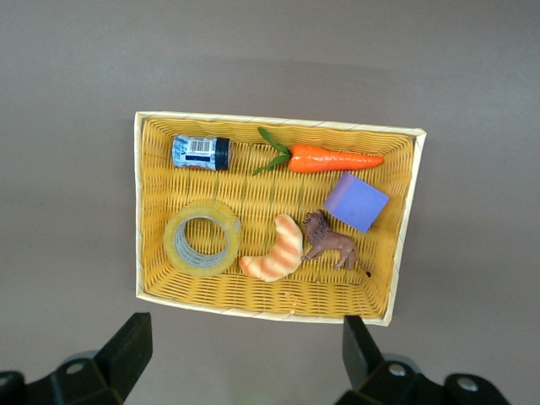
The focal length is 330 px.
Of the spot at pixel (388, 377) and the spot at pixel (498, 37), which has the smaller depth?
the spot at pixel (388, 377)
